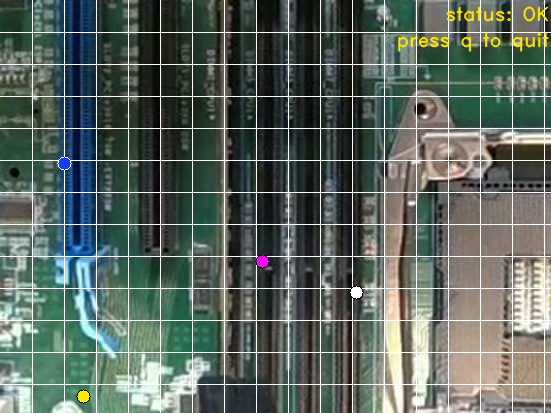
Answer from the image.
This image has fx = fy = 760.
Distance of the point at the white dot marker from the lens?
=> around 201 millimetres
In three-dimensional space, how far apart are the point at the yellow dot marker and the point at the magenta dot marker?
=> around 62 millimetres
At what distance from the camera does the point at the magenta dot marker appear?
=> around 199 millimetres
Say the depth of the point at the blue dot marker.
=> around 189 millimetres
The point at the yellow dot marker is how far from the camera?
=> around 205 millimetres
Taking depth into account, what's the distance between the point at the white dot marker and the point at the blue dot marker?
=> around 82 millimetres
